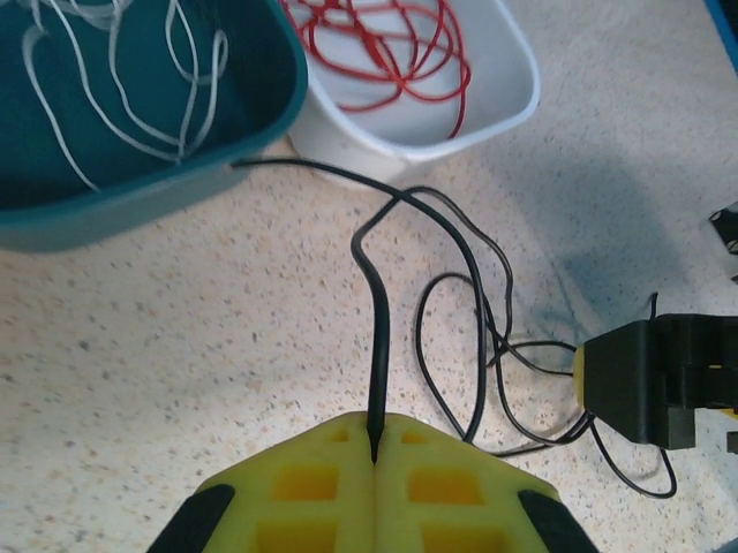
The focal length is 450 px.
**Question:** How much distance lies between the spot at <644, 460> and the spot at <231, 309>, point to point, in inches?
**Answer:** ~11.5 in

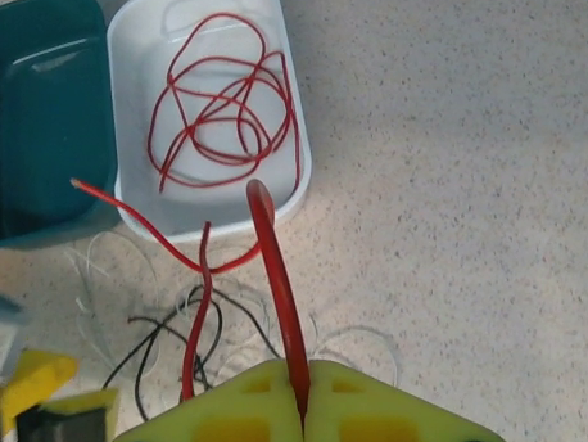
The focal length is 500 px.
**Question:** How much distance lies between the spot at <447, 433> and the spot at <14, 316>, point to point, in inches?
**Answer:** ~10.6 in

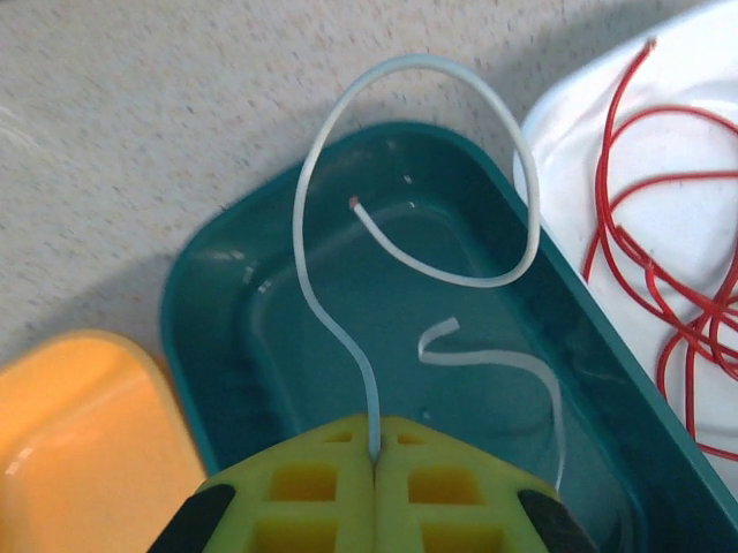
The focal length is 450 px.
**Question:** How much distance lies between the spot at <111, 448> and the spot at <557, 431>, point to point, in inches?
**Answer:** ~9.5 in

